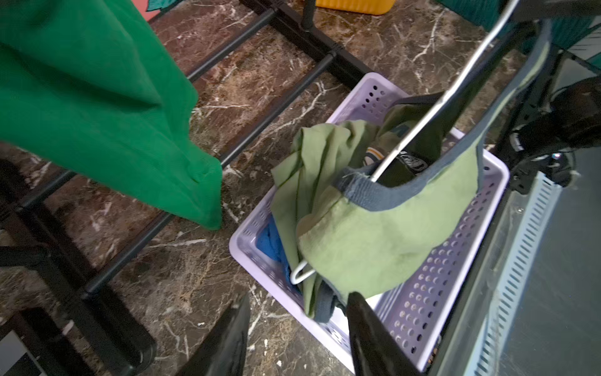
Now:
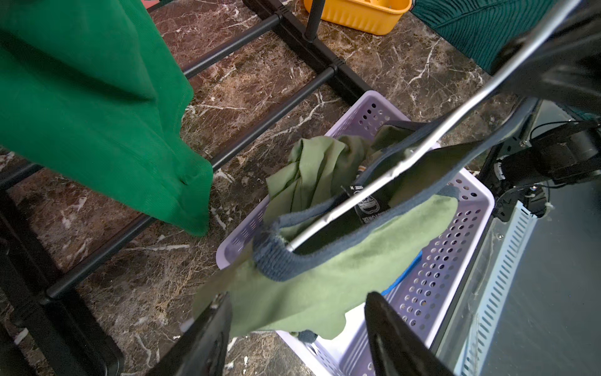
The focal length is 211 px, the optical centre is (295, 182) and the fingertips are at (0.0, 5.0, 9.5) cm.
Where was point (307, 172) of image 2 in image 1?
[310, 160]
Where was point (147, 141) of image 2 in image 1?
[157, 143]
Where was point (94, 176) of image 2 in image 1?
[112, 177]
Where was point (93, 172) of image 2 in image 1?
[111, 173]
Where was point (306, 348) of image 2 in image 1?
[322, 329]
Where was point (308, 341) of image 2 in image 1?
[323, 321]
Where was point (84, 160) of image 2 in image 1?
[99, 162]
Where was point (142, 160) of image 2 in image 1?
[153, 161]
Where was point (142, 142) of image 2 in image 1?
[152, 144]
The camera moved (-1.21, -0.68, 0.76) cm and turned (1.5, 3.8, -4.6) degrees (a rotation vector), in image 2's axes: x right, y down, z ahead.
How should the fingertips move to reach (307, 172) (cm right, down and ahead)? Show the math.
In image 1: (310, 160)
Lens distortion: small
Corrected for the turn = (310, 160) rotated by (-1.5, -3.8, 4.6) degrees = (297, 166)
Shift in x = 297 - 307 = -10 px
Pixels from centre = 297 - 295 = 2 px
Depth = (focal length · move right - pixels from centre · move ahead) / shift = (211 · (-1.21) - 2 · 0.76) / (-10) = (-255.31 - 1.52) / (-10) = -256.83 / (-10) = 25.7 cm
Right of the camera = (x - centre x) · depth / focal length = (307 - 295) · 25.7 / 211 = 1.5 cm
Down from the camera = (y - centre y) · depth / focal length = (172 - 182) · 25.7 / 211 = -1.2 cm
Offset = (right, down, depth) - fingertips = (1.5, -1.2, 25.7) - (0.0, 5.0, 9.5) = (1.5, -6.2, 16.2) cm
If I closed now, would that point be between the fingertips? no
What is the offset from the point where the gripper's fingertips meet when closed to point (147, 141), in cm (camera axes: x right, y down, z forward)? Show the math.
In image 1: (157, 143)
Lens distortion: small
Corrected for the turn = (157, 143) rotated by (-1.5, -3.8, 4.6) degrees = (140, 135)
Shift in x = 140 - 147 = -7 px, too small to triangulate
Depth by eye ≈ 18.5 cm
Right of the camera ≈ -13.0 cm
Down from the camera ≈ -3.3 cm
Offset = (right, down, depth) - fingertips = (-13.0, -3.3, 18.5) - (0.0, 5.0, 9.5) = (-13.0, -8.3, 9.0) cm
If I closed now, would that point be between the fingertips? no
